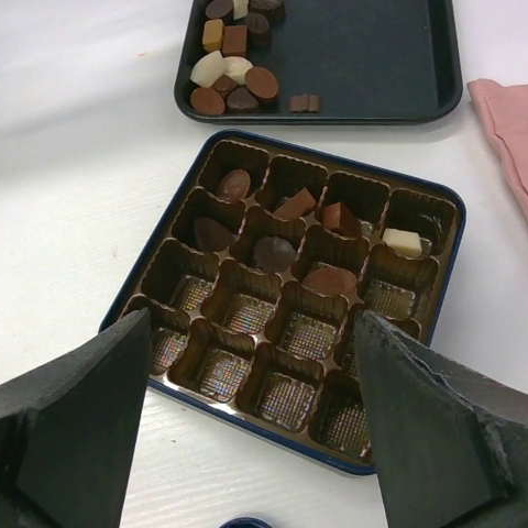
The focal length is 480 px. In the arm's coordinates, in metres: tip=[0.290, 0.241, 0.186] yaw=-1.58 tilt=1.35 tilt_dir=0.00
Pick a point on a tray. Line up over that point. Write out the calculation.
Tray: at (276, 376)
Where the gripper would land: (274, 411)
Offset right in the picture ~ 0.002 m
Offset up in the picture ~ 0.023 m
Picture right, in the arm's axes = (cos(yaw), sin(yaw)) = (cos(-1.58), sin(-1.58)) = (-0.009, -1.000)
Picture up, in the arm's axes = (-sin(yaw), cos(yaw)) = (1.000, -0.009)
Move = offset right * picture right + offset up * picture up = 0.002 * (-0.009, -1.000) + 0.023 * (1.000, -0.009) = (0.023, -0.002) m
New position = tip + move = (0.290, 0.241) + (0.023, -0.002) = (0.313, 0.239) m
Distance to move = sqrt(0.023**2 + (-0.002)**2) = 0.023 m
Lined up to begin with (within 0.02 m)? 0.023 >= 0.02, so no
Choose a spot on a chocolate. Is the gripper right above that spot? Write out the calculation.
Chocolate: at (273, 252)
Where the gripper would land: (274, 411)
Offset right in the picture ~ 0.002 m
Offset up in the picture ~ 0.106 m
Picture right, in the arm's axes = (cos(yaw), sin(yaw)) = (cos(-1.58), sin(-1.58)) = (-0.009, -1.000)
Picture up, in the arm's axes = (-sin(yaw), cos(yaw)) = (1.000, -0.009)
Move = offset right * picture right + offset up * picture up = 0.002 * (-0.009, -1.000) + 0.106 * (1.000, -0.009) = (0.106, -0.003) m
New position = tip + move = (0.290, 0.241) + (0.106, -0.003) = (0.396, 0.238) m
Distance to move = sqrt(0.106**2 + (-0.003)**2) = 0.106 m
Lined up (within 0.02 m)? 0.106 >= 0.02, so no
